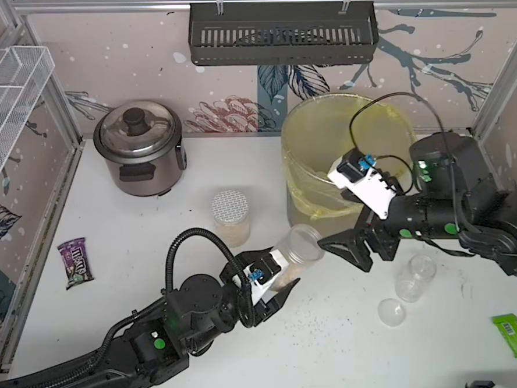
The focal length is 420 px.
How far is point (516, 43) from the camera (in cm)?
104.5
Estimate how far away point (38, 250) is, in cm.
106.1
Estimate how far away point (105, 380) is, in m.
0.515
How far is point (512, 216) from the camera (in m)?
0.439
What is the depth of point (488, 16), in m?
1.001
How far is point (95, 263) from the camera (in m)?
0.973
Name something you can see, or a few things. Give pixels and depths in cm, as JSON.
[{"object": "clear plastic jar lid", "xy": [389, 311], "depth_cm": 90.3}, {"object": "white wire mesh shelf", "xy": [22, 70], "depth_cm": 94.8}, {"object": "silver rice cooker", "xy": [139, 141], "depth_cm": 98.7}, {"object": "black hanging wire basket", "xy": [256, 33], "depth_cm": 108.0}, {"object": "purple M&M's candy packet", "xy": [77, 271], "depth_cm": 94.7}]
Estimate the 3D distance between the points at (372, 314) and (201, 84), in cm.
72.1
